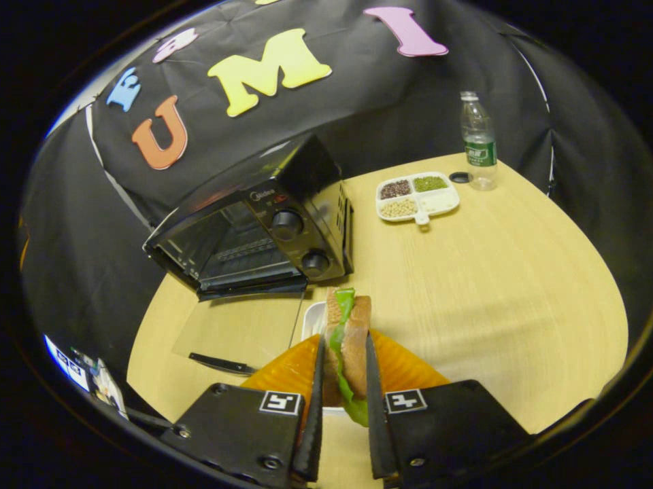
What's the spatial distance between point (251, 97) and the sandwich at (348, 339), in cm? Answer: Approx. 71.1cm
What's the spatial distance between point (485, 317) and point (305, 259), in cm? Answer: Approx. 24.9cm
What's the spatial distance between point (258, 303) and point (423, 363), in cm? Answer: Approx. 35.0cm
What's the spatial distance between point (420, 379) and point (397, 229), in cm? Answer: Approx. 31.4cm
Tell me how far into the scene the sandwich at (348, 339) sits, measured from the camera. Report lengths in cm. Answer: Approx. 12.7cm
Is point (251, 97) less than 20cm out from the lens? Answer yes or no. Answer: No
